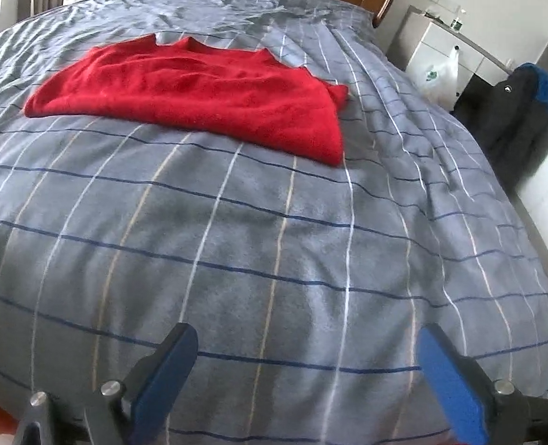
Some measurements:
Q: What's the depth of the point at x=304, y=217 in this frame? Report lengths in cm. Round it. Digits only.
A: 21
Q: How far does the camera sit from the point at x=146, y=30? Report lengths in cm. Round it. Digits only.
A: 47
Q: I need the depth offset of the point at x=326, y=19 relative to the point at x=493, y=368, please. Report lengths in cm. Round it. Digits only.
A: 97
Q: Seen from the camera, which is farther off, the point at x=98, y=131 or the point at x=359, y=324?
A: point at x=98, y=131
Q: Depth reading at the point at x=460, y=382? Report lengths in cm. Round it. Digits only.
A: 6
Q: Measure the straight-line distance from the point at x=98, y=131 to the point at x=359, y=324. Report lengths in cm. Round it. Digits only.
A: 26
